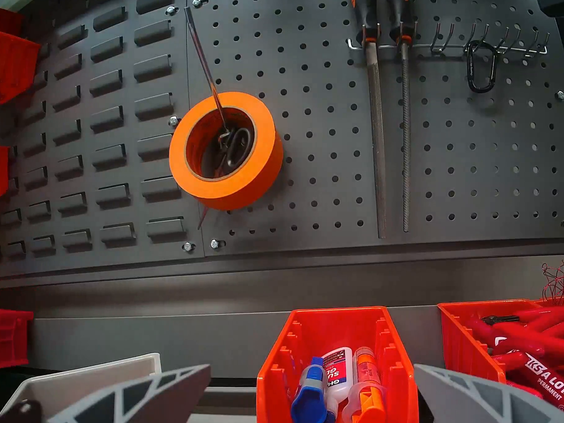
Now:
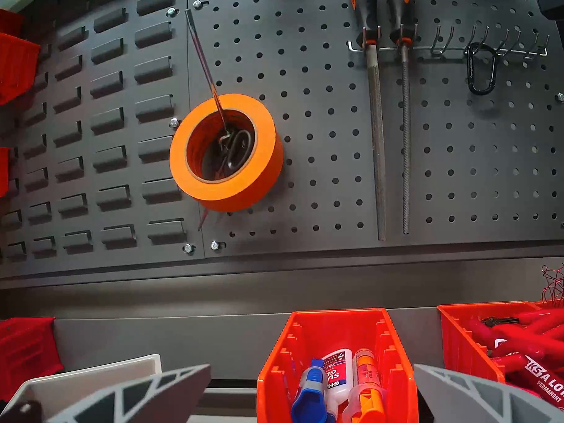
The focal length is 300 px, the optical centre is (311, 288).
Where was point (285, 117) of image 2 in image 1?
[285, 115]
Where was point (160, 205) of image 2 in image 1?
[160, 203]
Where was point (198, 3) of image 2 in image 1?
[197, 1]
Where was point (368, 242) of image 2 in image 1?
[367, 240]
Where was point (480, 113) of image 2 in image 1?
[480, 111]
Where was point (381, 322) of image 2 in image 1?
[381, 320]
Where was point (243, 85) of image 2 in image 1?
[243, 83]
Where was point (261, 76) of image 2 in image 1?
[260, 74]
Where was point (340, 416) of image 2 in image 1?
[340, 414]
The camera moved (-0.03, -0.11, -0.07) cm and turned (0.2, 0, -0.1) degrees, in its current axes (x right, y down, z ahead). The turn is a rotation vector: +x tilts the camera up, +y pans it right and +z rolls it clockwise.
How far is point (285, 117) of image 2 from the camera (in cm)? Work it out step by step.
Same point in image 1: (285, 115)
Lens distortion: too large to triangulate
Estimated depth ≈ 32.4 cm
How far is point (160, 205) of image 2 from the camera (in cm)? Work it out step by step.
Same point in image 1: (160, 203)
Lens distortion: too large to triangulate
Estimated depth ≈ 36.1 cm
